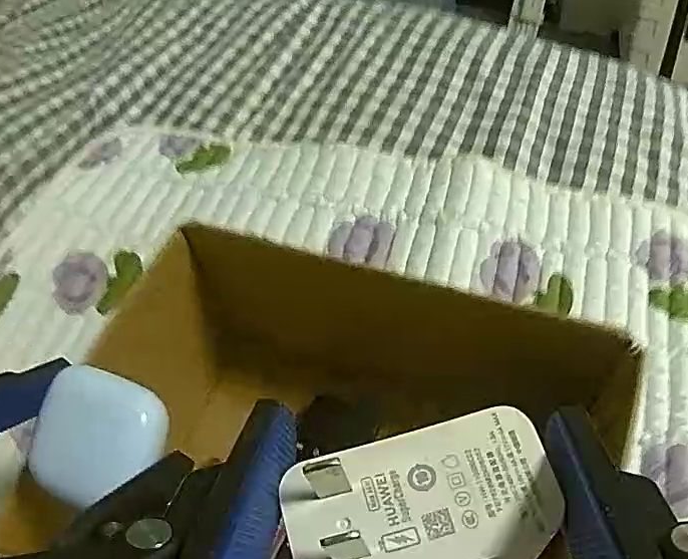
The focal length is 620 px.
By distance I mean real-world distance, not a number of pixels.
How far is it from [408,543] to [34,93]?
52.9 cm

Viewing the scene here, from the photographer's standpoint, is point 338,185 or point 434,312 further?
point 338,185

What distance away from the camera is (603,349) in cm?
24.2

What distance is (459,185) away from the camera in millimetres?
412

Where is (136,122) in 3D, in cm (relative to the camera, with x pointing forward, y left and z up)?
(49.4, 17.8, 13.0)

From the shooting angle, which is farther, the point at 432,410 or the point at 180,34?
the point at 180,34

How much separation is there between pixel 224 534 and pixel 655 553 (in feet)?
0.194

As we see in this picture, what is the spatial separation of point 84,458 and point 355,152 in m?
0.316

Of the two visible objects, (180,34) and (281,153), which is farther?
(180,34)

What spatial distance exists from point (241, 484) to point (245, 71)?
494mm

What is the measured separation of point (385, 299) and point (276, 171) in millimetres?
210

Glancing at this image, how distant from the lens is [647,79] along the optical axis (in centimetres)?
48.6

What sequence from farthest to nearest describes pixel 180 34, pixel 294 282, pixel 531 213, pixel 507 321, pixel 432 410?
pixel 180 34, pixel 531 213, pixel 432 410, pixel 294 282, pixel 507 321

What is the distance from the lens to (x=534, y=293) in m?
0.369

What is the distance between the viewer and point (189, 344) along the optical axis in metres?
0.325

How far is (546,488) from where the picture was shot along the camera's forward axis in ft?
0.331

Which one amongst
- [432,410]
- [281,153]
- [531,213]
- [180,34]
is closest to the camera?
[432,410]

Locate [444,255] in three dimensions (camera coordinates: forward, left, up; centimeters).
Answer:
(38.5, -6.3, 1.5)

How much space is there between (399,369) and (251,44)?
1.233 feet

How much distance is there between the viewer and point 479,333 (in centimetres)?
26.6

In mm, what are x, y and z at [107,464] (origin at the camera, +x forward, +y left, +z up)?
(189, 79, -61)

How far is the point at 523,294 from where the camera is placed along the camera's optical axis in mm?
368

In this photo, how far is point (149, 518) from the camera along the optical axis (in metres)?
0.082
